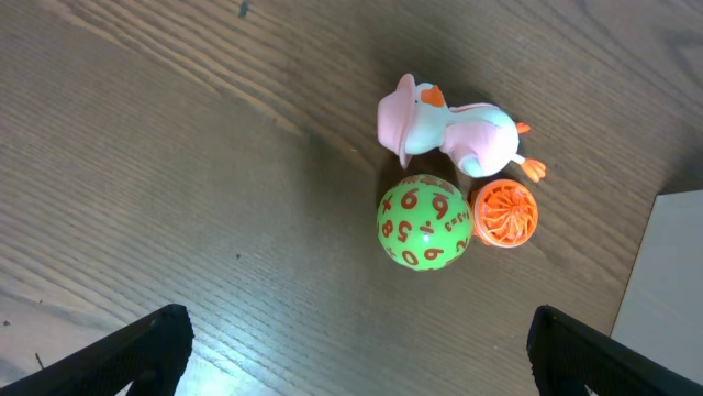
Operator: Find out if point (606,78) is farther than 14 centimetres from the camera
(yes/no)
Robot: yes
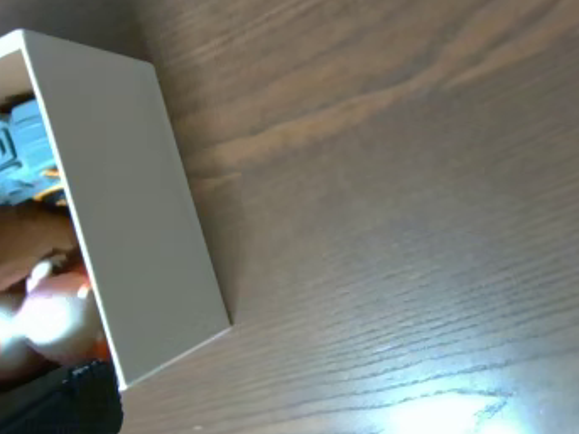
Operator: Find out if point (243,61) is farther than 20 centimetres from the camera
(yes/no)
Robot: yes
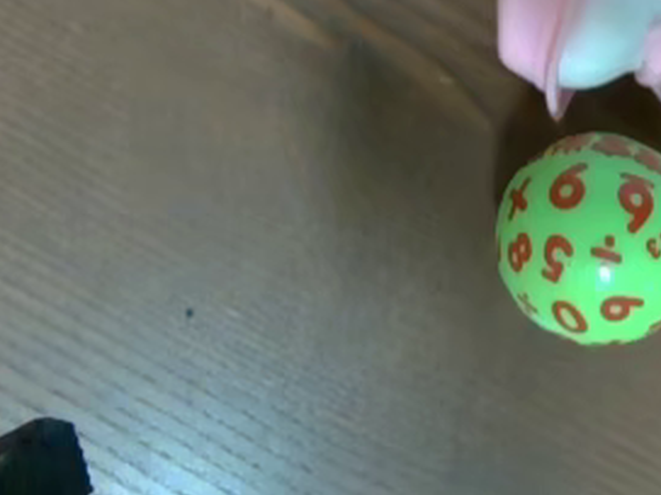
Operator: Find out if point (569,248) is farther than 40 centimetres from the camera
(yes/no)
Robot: no
